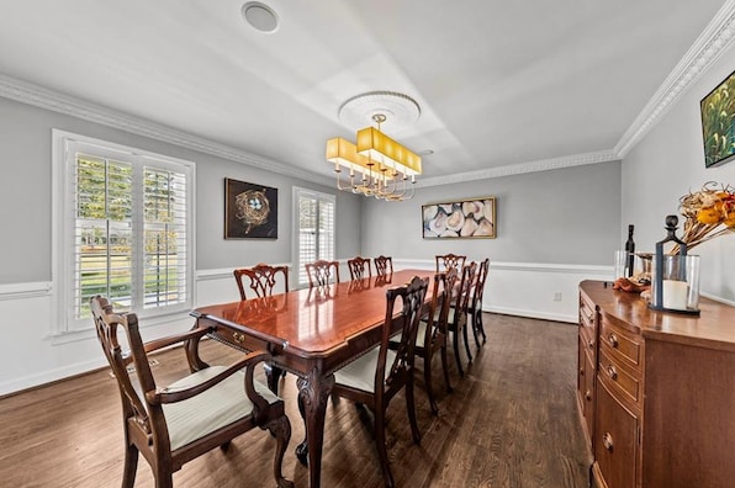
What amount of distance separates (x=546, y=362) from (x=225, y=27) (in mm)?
3864

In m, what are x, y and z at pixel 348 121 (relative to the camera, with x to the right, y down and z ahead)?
(-0.18, -1.18, 2.71)

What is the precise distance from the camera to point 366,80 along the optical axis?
216 cm

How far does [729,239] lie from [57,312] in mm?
4929

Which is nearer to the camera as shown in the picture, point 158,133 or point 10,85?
point 10,85

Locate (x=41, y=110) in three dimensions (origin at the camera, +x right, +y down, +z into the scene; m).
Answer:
(-2.82, -1.15, 2.41)

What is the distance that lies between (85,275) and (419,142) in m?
3.78

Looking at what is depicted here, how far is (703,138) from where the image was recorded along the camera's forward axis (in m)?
1.86

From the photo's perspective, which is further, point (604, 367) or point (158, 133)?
point (158, 133)

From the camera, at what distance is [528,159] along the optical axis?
4.30 m

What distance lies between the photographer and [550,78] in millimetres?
2190

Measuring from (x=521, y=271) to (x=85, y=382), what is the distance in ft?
18.2

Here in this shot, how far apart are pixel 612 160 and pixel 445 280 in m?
3.66

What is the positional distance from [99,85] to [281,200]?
2.46 metres

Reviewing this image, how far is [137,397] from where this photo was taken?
1.03 meters

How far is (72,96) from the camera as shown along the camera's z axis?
2486mm

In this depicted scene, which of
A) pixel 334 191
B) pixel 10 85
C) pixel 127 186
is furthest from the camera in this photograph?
pixel 334 191

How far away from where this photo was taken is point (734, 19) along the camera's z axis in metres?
1.56

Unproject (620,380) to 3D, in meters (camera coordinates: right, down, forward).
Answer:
(1.04, 0.56, 1.15)

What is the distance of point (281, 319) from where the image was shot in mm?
1647

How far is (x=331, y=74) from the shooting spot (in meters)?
2.08

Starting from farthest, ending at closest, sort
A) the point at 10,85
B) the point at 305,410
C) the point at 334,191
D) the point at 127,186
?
the point at 334,191, the point at 127,186, the point at 10,85, the point at 305,410

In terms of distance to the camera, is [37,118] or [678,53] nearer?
[678,53]
